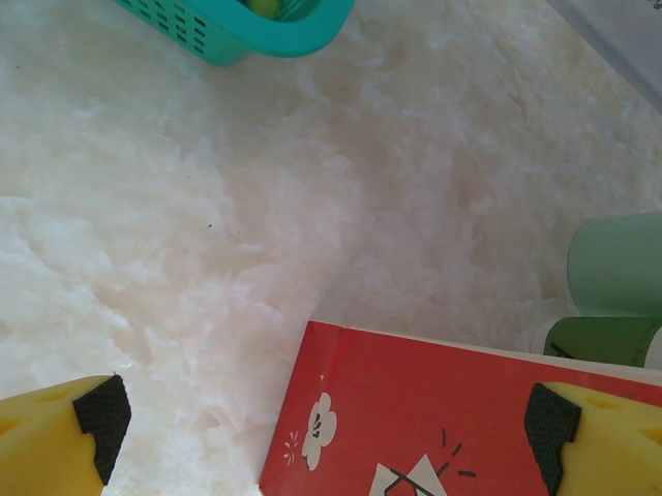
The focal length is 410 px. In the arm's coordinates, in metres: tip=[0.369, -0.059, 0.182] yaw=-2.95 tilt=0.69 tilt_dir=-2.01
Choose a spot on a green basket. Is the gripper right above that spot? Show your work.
Green basket: at (197, 30)
Going straight down, the gripper lands at: (204, 328)
Gap right in the image ≈ -0.016 m
Gap up in the image ≈ 0.158 m
Image right, in the arm's axes = (cos(yaw), sin(yaw)) = (cos(-2.95), sin(-2.95)) = (-0.982, -0.190)
Image up, in the arm's axes = (-sin(yaw), cos(yaw)) = (0.190, -0.982)
Move = gap right × image right + gap up × image up = -0.016 × (-0.982, -0.190) + 0.158 × (0.190, -0.982) = (0.046, -0.152) m
Goal = tip + move = (0.369, -0.059) + (0.046, -0.152) = (0.415, -0.211) m
Distance to move = √(0.046² + (-0.152)²) = 0.159 m
Lined up (within 0.02 m)? 0.159 ≥ 0.02, so no
